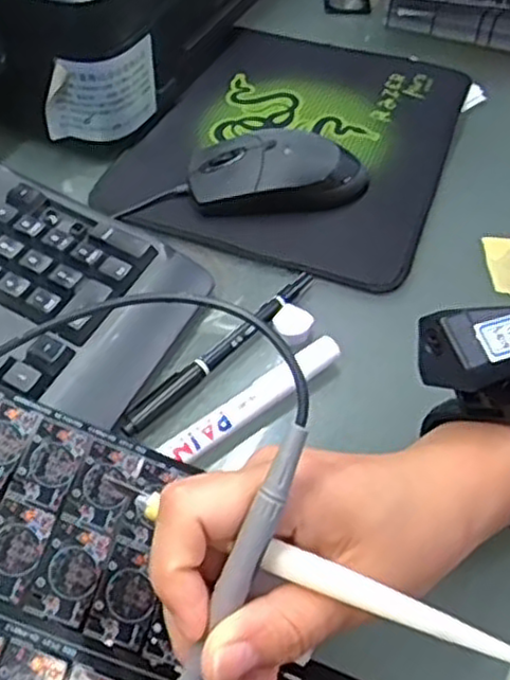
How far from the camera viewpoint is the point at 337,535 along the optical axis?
257mm

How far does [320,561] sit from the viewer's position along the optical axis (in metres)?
0.253

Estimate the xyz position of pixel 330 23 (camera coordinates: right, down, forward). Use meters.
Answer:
(0.071, -0.294, 0.659)

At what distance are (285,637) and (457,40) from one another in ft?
1.757

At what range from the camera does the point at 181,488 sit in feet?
0.804

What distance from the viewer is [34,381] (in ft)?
1.146

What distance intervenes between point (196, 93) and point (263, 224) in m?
0.161

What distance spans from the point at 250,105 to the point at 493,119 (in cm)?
18.1

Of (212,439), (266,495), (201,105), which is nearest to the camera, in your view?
(266,495)

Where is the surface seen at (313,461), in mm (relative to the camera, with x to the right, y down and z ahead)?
(20, 41, 264)

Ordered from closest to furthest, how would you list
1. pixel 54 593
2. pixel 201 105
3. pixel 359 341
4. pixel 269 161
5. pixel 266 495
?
pixel 266 495 < pixel 54 593 < pixel 359 341 < pixel 269 161 < pixel 201 105

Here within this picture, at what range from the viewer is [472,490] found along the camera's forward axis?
0.951 feet

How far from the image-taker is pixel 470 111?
549mm

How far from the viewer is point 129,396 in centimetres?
37.3

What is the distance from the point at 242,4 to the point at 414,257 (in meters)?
0.321

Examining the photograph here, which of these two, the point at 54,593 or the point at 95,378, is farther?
the point at 95,378

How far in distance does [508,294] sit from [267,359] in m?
0.149

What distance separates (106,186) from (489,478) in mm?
301

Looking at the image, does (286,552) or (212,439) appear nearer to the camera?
(286,552)

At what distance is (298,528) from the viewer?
25.5 cm

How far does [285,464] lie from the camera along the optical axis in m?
0.241

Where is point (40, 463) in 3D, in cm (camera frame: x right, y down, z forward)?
(-9.0, 5.1, 31.1)

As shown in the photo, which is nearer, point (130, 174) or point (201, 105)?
point (130, 174)
